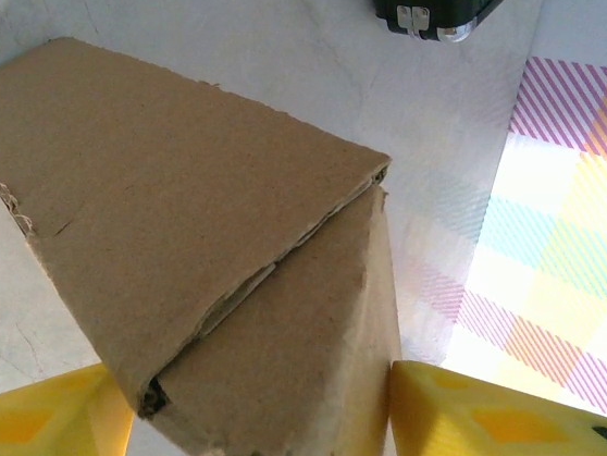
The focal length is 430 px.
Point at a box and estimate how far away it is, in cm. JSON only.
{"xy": [205, 230], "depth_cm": 8.3}
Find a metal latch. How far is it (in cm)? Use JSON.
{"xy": [412, 20], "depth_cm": 24.9}
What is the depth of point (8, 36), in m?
0.162
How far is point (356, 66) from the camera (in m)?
0.291
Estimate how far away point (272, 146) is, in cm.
9.7
